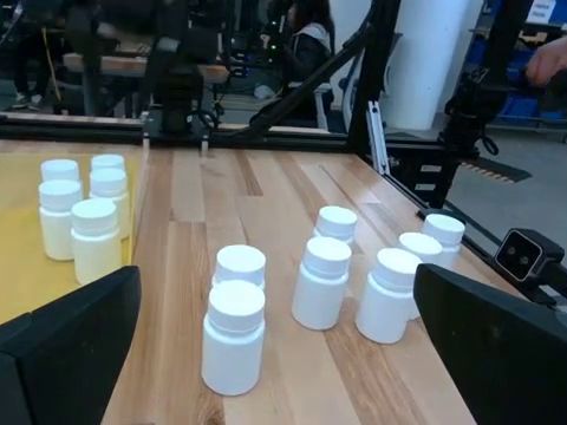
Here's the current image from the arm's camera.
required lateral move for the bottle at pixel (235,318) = left
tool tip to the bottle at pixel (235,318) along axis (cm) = 9.6
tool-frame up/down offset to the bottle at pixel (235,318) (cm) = down by 7.9
